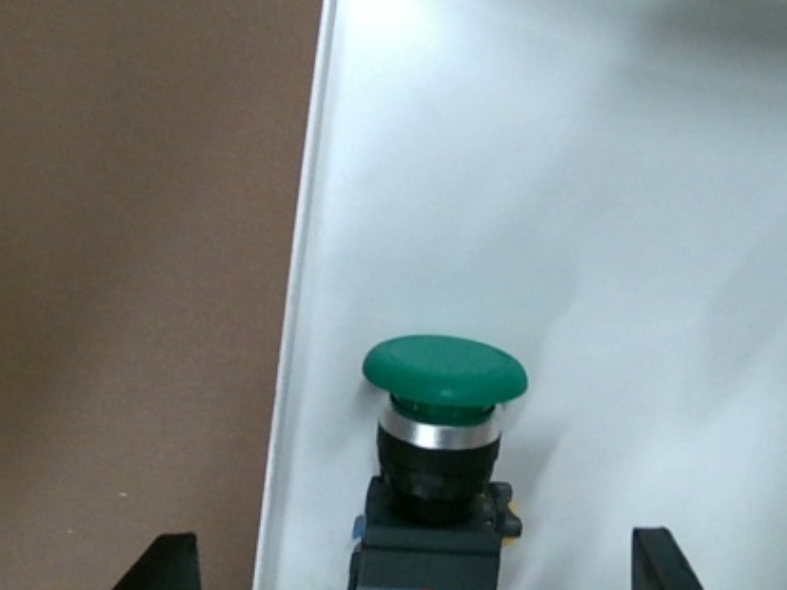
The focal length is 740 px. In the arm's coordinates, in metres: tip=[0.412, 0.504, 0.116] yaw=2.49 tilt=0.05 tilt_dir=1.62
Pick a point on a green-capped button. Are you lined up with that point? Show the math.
Green-capped button: pixel (441, 379)
Where the gripper would land: (416, 534)
Gap right in the image ≈ 0.006 m
Gap up in the image ≈ 0.038 m
Image right, in the arm's axes = (cos(yaw), sin(yaw)) = (cos(2.49), sin(2.49)) = (-0.795, 0.606)
Image up, in the arm's axes = (-sin(yaw), cos(yaw)) = (-0.606, -0.795)
Move = gap right · image right + gap up · image up = 0.006 · (-0.795, 0.606) + 0.038 · (-0.606, -0.795) = (-0.028, -0.027) m
Target = tip + move = (0.412, 0.504) + (-0.028, -0.027) = (0.384, 0.477) m
Length of the move = √((-0.028)² + (-0.027)²) = 0.039 m
Lined up (within 0.02 m)? 0.039 ≥ 0.02, so no
